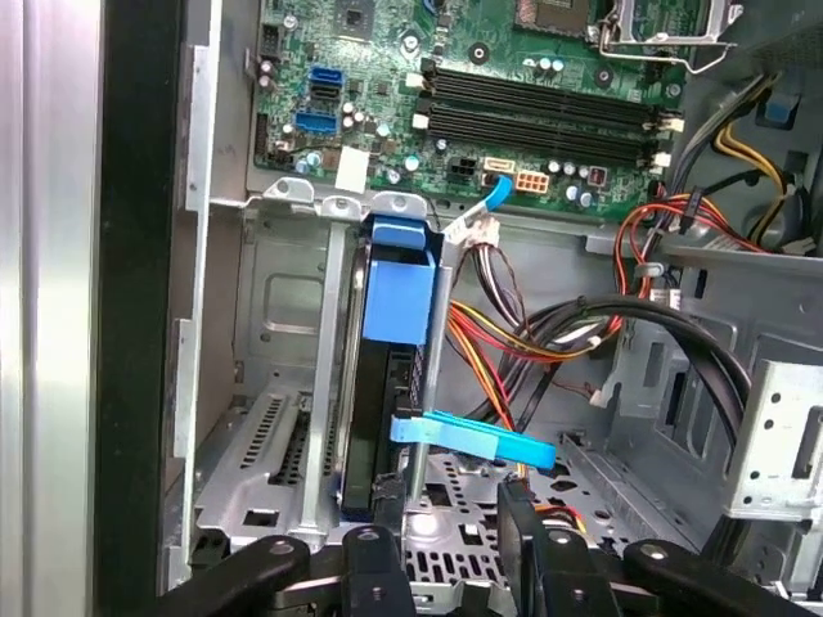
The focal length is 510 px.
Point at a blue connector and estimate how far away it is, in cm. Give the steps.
Position in the image: (306, 121)
Edge pixels: (294, 120), (338, 125)
Span in pixels = √((338 − 294)² + (125 − 120)²) = 44 px
True span ≈ 2.4 cm
Depth = focal length × true span / span in pixels = 510 × 2.4 / 44 = 27.8 cm
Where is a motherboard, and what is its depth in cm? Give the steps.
Position in the image: (430, 97)
Edge pixels: (256, 75), (677, 116)
Span in pixels = √((677 − 256)² + (116 − 75)²) = 423 px
True span ≈ 24.1 cm
Depth = focal length × true span / span in pixels = 510 × 24.1 / 423 = 29.1 cm
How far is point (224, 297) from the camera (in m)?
0.283
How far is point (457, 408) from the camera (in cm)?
34.0
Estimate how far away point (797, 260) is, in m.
0.204
